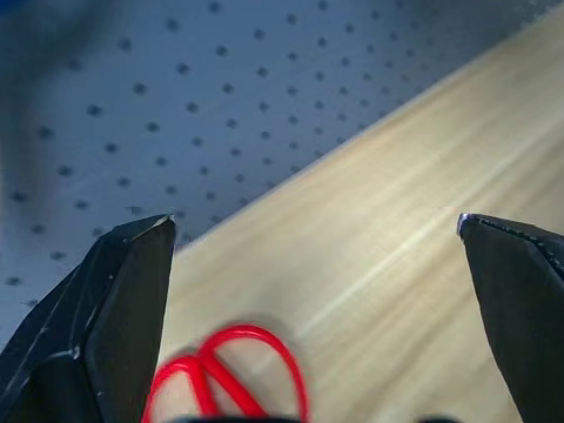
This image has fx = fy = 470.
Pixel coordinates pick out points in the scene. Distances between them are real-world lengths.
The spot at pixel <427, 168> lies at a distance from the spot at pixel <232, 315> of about 0.188 m.
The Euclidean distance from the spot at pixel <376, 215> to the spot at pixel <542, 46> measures 0.290 m.
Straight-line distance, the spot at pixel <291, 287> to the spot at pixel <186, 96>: 0.135 m.
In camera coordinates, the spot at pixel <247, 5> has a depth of 0.233 m.
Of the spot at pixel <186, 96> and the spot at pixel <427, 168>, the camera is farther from the spot at pixel <427, 168>.
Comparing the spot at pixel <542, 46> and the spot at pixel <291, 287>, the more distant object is the spot at pixel <542, 46>.
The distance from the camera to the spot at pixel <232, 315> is 0.289 m.
